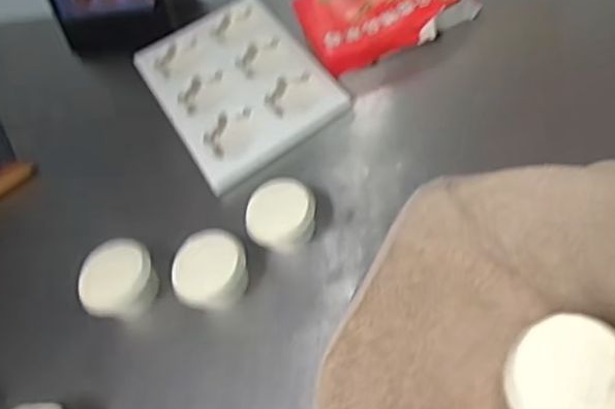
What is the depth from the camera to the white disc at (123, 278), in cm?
56.2
